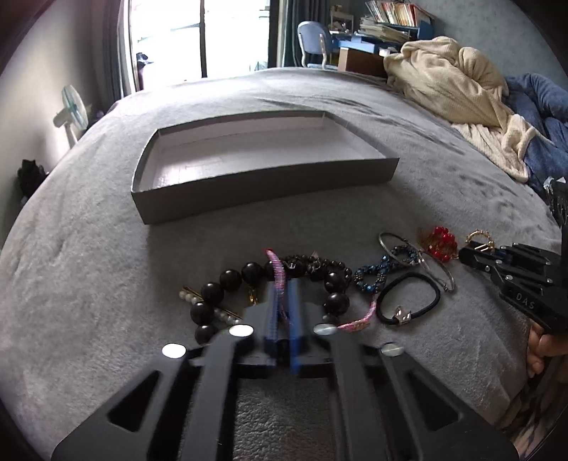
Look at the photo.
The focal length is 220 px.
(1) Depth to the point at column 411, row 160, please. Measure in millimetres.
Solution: 309
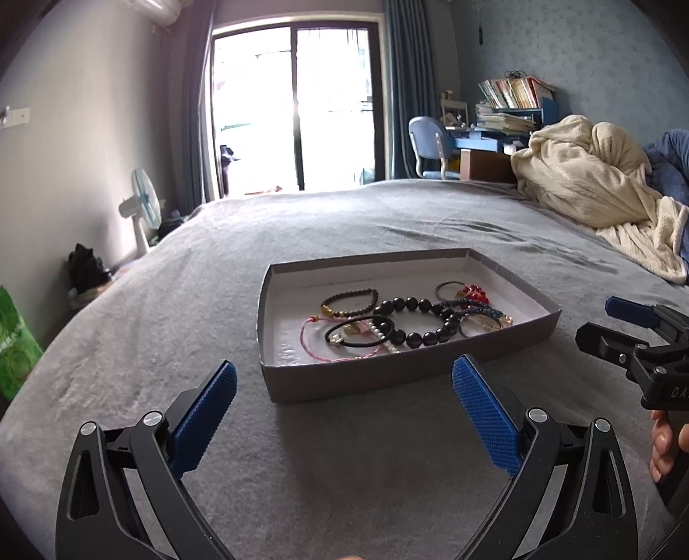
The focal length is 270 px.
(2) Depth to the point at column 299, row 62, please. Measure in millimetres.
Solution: 2094
